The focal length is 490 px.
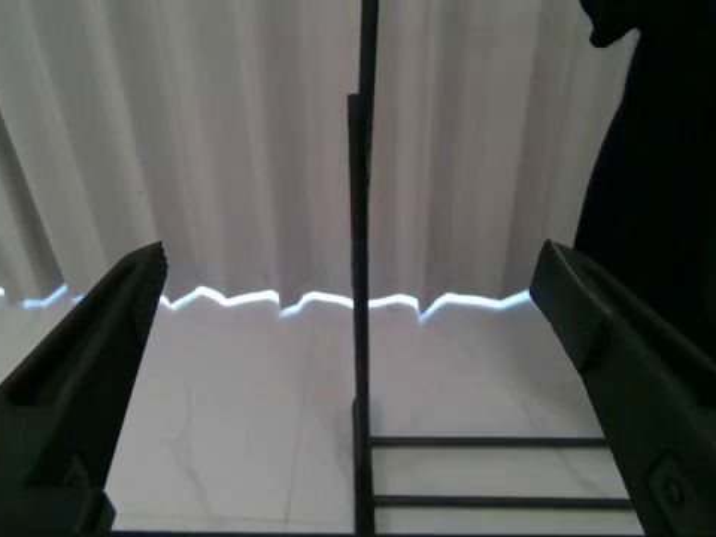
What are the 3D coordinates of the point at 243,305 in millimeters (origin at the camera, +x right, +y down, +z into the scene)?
(-359, 116, 1493)

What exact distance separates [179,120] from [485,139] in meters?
0.813

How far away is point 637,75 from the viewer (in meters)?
0.728

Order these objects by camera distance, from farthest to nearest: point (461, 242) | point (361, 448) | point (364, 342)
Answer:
point (461, 242)
point (361, 448)
point (364, 342)

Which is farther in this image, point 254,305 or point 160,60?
point 254,305

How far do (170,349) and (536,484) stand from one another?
962mm

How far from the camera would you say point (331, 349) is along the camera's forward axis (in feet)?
4.408

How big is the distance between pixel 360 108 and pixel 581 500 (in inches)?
33.63

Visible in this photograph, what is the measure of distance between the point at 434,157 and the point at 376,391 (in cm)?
62.2

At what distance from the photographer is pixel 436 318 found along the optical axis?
4.791 feet

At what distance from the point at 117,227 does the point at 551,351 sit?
1.329 m

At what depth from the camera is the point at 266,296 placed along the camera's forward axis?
1.542 m

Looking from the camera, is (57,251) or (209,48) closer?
(209,48)

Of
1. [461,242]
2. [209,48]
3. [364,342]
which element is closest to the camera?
[364,342]

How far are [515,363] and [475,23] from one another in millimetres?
841

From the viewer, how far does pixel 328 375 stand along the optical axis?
1.255 meters

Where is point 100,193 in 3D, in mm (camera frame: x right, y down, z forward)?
(-782, -229, 1402)

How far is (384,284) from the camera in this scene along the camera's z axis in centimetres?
152.4

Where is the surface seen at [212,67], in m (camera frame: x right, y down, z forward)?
(-0.375, -0.518, 1.216)

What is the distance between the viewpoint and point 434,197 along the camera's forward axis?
135.7 cm

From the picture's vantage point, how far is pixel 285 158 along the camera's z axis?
132.1cm

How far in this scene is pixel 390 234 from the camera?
1.430 m
